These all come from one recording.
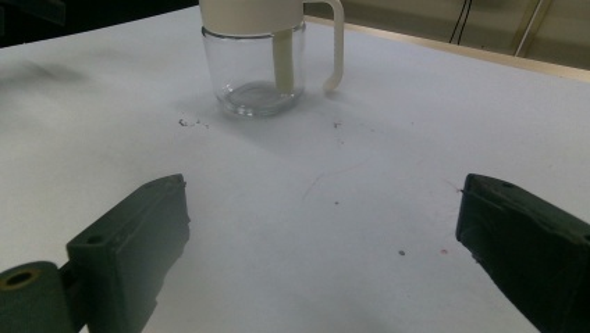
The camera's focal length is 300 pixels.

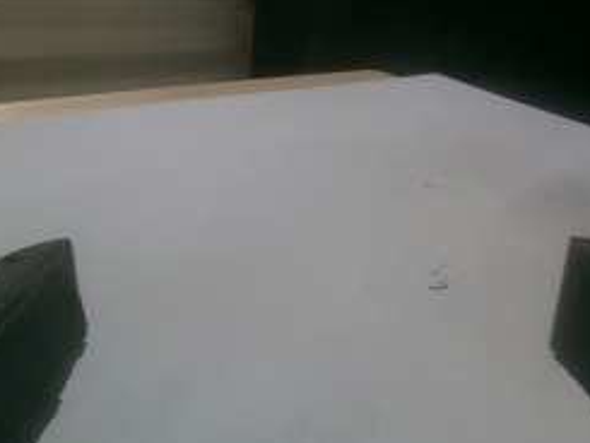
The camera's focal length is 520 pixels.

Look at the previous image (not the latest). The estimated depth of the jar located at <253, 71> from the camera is 0.236 meters.
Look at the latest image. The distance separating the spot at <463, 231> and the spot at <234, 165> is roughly 0.161 meters.
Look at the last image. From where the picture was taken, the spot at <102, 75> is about 1.556 meters away.
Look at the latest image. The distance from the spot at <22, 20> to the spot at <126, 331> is 1.406 meters.
